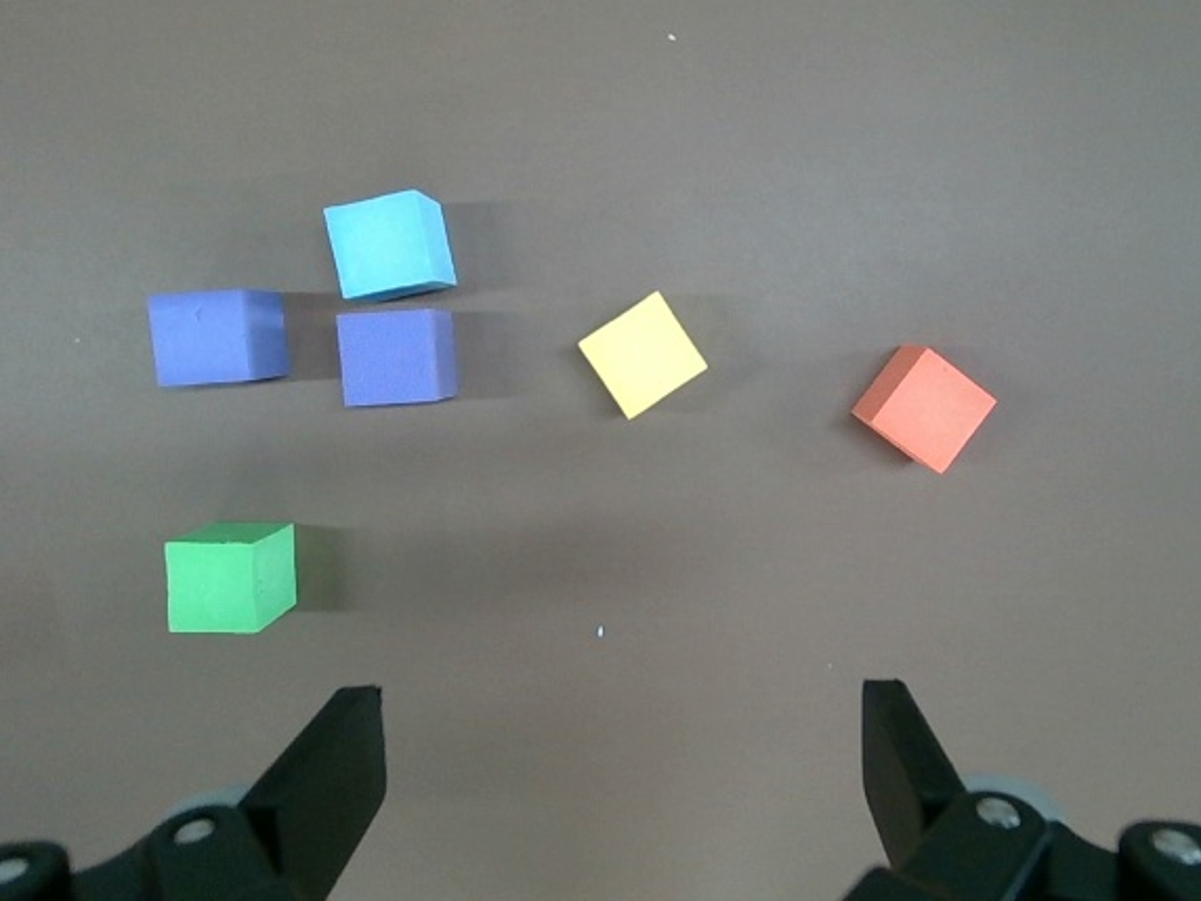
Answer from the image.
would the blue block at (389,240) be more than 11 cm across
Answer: nope
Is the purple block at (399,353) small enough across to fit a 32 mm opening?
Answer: nope
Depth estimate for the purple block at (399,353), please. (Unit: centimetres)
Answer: Depth: 52.5 cm.
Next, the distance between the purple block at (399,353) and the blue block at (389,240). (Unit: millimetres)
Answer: Around 73 mm.
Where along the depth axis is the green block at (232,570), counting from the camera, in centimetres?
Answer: Looks like 53.4 cm.
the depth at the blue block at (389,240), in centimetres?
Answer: Approximately 52.0 cm.
